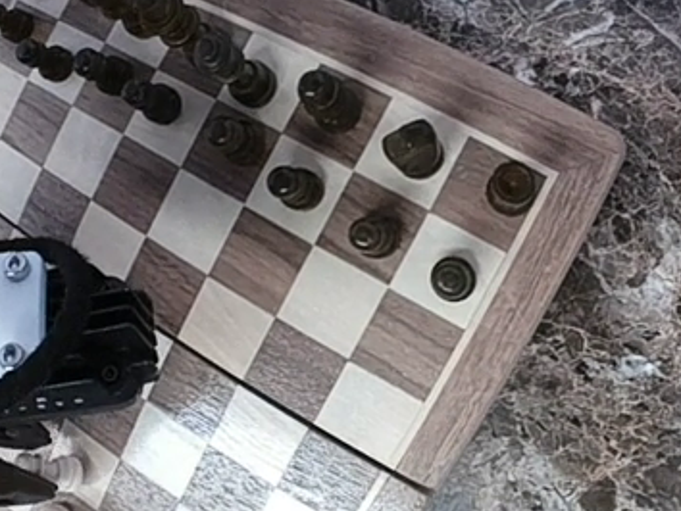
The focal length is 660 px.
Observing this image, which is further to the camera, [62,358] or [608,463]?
[608,463]

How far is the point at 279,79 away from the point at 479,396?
0.445 ft

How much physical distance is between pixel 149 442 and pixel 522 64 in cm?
21.1

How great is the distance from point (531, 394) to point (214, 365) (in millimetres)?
121

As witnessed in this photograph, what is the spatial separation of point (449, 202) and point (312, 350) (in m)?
0.07

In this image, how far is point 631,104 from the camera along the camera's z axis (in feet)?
0.77

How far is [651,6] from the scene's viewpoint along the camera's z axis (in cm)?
23.2

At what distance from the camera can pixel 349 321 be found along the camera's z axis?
0.762 feet

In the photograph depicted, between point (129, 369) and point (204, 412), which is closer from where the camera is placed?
point (129, 369)

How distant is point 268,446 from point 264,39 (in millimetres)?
153

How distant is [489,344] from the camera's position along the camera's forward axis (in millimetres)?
222

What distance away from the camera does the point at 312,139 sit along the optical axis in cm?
23.6

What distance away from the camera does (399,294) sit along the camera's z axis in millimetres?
229

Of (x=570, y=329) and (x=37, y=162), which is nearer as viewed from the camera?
(x=570, y=329)

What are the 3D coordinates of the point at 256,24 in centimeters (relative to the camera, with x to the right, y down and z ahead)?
(-3.3, -8.9, 24.2)

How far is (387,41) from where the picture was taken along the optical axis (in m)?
0.23

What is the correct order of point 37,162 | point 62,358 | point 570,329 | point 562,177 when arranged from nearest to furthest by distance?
point 62,358, point 562,177, point 570,329, point 37,162

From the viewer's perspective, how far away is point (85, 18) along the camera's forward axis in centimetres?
25.9

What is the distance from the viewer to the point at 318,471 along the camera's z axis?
23.4 cm

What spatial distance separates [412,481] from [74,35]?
0.749 feet

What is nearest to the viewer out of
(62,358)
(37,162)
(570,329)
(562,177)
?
(62,358)

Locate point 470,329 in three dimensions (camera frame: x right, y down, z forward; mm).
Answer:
(44, 26, 223)

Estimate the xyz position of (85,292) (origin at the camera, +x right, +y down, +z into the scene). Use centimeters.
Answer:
(-6.0, 0.9, 14.8)
